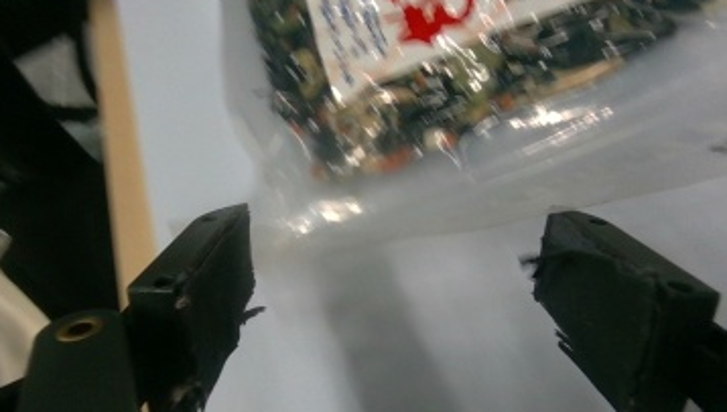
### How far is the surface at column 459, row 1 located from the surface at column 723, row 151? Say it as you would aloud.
Ninety-four millimetres

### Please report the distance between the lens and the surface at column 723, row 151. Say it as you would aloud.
One hundred nineteen millimetres

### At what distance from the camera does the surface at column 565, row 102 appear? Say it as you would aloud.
One hundred thirty-five millimetres

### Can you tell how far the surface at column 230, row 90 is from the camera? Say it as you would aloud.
One hundred eighty-five millimetres

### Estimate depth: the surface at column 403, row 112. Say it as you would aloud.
One hundred forty-eight millimetres

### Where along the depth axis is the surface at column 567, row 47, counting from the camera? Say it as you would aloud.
One hundred thirty-nine millimetres

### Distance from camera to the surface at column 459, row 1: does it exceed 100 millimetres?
Yep

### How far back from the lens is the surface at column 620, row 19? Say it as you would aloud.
One hundred thirty-eight millimetres

